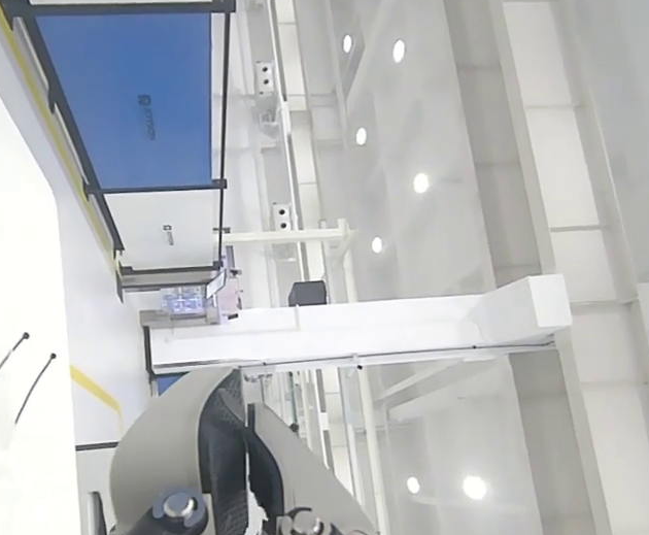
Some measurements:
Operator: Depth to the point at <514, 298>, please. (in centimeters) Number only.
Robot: 362
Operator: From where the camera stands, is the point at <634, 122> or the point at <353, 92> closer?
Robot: point at <634, 122>
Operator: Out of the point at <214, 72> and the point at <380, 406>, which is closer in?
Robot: point at <214, 72>
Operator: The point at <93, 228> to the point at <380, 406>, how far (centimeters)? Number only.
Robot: 346
